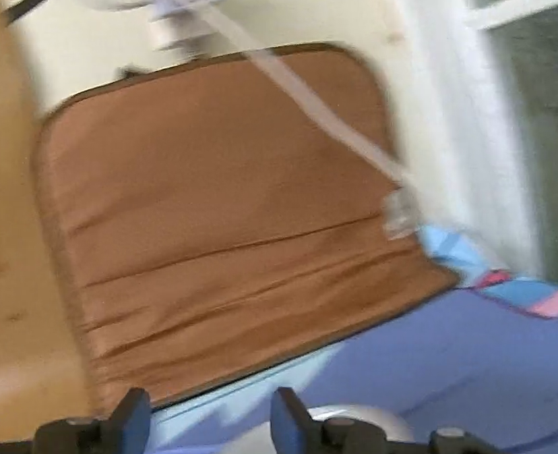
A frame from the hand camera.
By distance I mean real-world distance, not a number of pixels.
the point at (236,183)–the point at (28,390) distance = 31 cm
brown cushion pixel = (221,226)
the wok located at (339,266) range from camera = not in view
